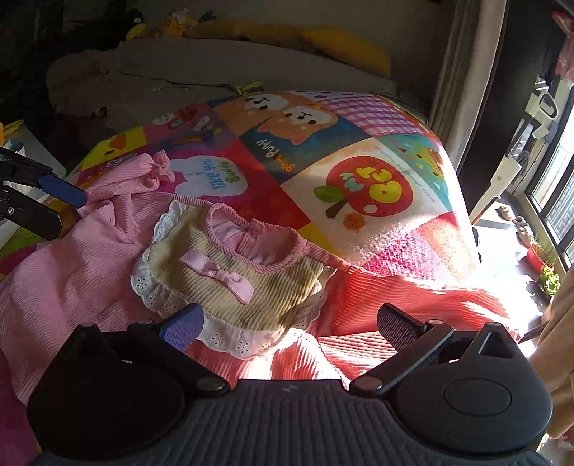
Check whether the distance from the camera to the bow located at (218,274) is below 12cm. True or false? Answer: false
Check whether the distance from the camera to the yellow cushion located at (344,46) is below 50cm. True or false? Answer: false
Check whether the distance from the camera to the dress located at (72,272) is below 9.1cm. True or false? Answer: false
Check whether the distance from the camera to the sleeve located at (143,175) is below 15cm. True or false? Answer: false
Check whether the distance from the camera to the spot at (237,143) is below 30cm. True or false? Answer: false
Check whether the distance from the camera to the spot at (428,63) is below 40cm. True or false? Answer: false
